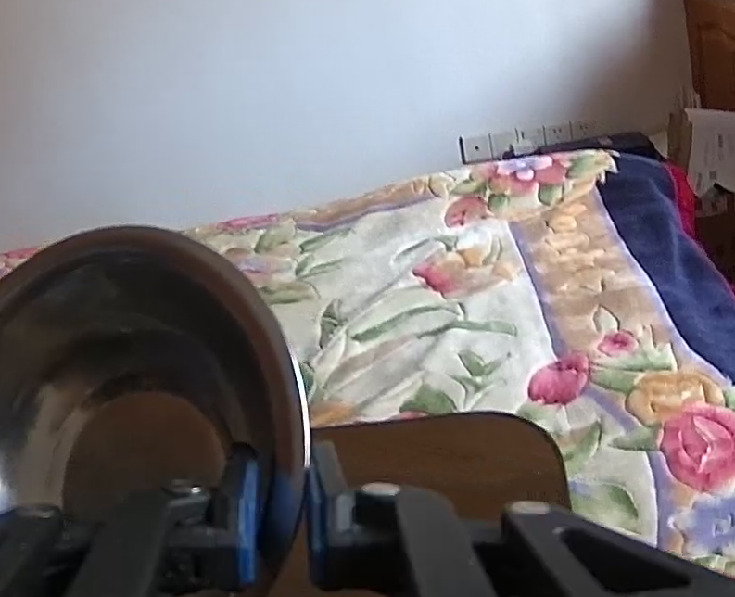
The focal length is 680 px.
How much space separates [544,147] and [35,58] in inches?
62.03

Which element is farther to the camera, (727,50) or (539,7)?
(539,7)

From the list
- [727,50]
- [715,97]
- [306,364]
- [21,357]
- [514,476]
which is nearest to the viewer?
[21,357]

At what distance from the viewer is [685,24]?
175.2 centimetres

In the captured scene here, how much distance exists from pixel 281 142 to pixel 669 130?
1147 mm

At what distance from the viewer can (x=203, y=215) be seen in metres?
2.123

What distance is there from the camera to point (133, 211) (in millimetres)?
2121

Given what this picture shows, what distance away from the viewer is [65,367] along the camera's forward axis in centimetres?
19.1

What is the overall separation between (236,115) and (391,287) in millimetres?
1171

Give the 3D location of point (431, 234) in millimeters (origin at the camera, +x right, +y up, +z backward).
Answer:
(105, 103, -1124)

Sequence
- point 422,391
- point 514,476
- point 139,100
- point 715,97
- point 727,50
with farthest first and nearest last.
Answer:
point 139,100, point 715,97, point 727,50, point 422,391, point 514,476

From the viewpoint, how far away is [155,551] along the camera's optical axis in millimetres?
79

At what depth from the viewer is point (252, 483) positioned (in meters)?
0.125

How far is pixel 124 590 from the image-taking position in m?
0.066

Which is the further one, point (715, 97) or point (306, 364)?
point (715, 97)

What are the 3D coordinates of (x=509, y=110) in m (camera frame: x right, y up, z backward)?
(0.418, 0.538, -1.921)

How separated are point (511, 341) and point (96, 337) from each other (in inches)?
27.71

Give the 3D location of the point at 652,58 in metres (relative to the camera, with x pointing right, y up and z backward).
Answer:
(0.850, 0.690, -1.812)

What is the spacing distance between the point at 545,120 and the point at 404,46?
45.9 cm

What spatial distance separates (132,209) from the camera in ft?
6.944

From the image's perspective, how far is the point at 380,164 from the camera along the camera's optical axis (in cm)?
202.3

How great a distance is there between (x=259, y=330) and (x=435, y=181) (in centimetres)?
115.5

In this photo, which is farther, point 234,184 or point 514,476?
point 234,184
